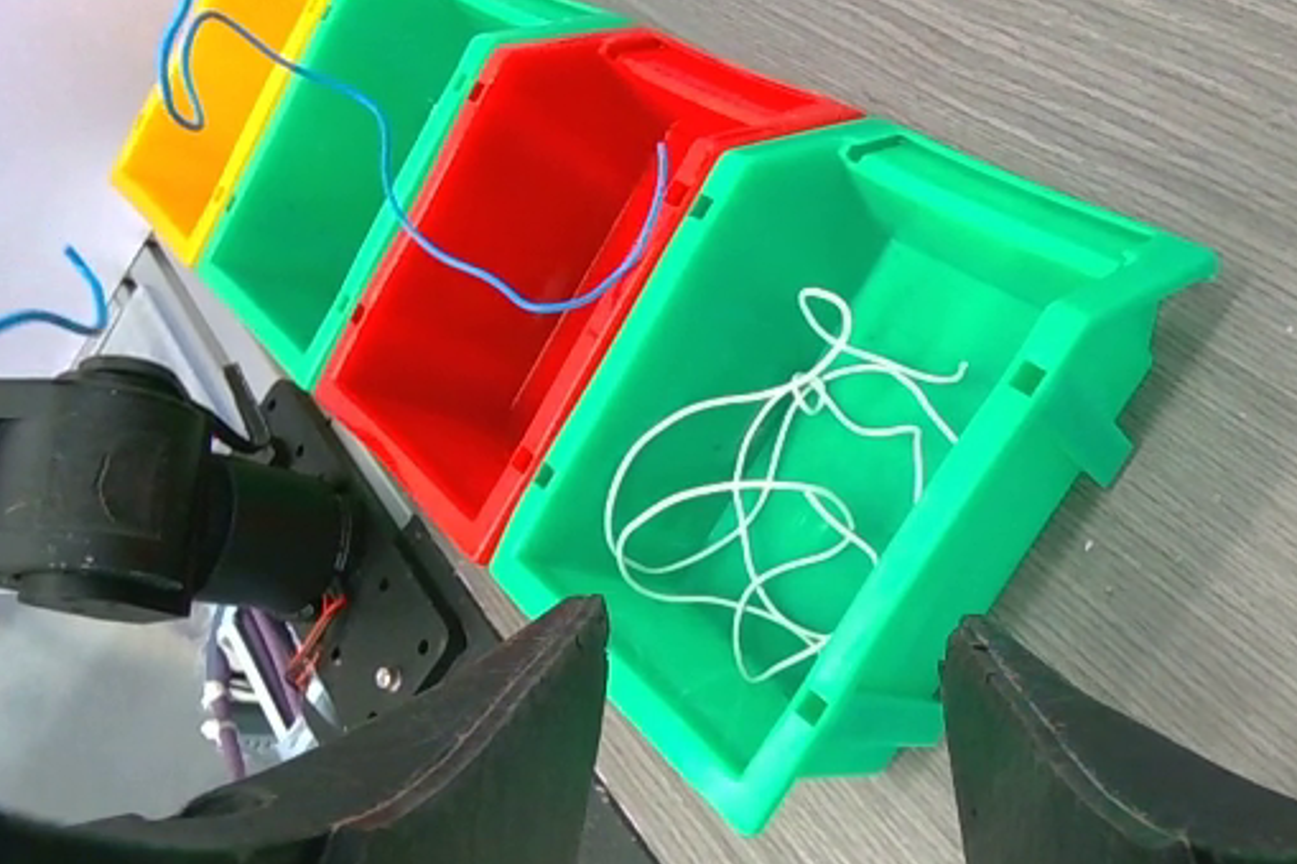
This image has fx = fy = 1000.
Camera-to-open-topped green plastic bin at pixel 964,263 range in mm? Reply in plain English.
The open-topped green plastic bin at pixel 964,263 is at a depth of 307mm.

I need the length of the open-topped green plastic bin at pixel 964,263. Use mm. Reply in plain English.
The overall length of the open-topped green plastic bin at pixel 964,263 works out to 182mm.

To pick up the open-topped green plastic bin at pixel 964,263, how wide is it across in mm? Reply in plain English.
The estimated width of the open-topped green plastic bin at pixel 964,263 is 126mm.

